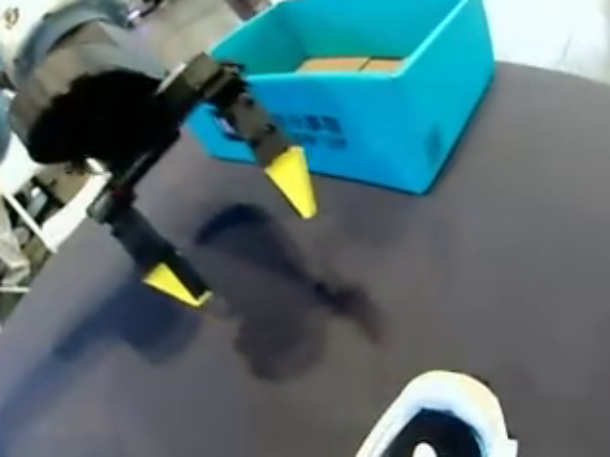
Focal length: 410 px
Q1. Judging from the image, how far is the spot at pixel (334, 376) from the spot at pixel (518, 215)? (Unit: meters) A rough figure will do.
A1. It's about 0.24 meters.

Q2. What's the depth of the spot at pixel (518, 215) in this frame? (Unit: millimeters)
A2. Roughly 361 millimeters from the viewpoint.

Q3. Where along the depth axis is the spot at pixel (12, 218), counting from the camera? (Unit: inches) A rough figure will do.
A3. About 88 inches.

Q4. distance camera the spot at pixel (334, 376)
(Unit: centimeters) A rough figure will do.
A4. That's 32 centimeters.

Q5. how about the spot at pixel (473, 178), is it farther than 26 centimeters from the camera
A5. yes

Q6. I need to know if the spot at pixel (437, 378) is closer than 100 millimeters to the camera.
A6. no

